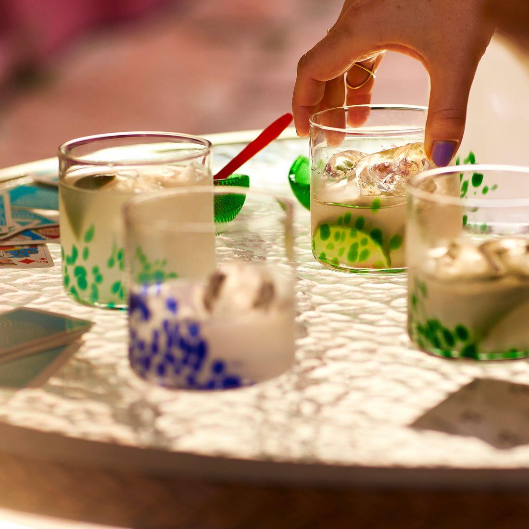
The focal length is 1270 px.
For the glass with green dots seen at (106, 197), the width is 3.4 in.
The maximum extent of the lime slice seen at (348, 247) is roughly 1.9 in.
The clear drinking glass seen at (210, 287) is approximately 3.2 in in width.
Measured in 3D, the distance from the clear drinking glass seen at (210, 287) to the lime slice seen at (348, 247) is 7.1 in.
